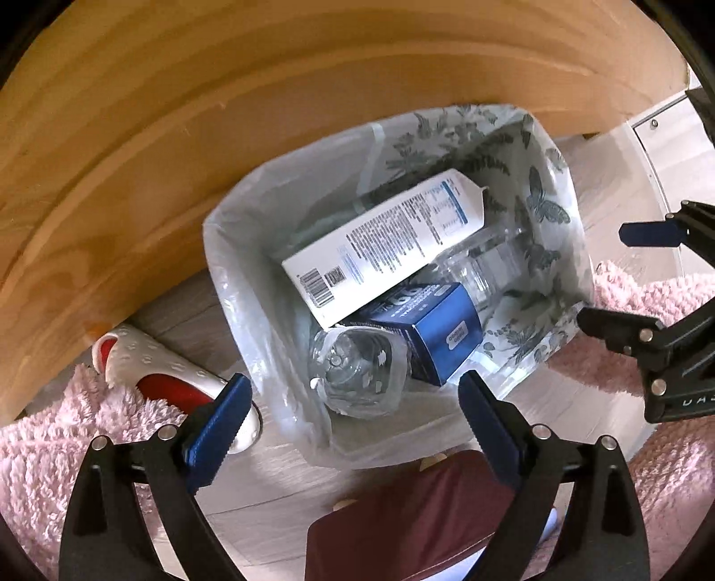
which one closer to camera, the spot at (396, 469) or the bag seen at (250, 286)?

the bag seen at (250, 286)

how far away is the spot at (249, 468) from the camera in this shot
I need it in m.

0.325 m

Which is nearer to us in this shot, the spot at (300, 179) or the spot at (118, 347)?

the spot at (300, 179)

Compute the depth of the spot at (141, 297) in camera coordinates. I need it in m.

0.231 m

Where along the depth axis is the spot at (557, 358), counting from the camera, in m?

0.268 m

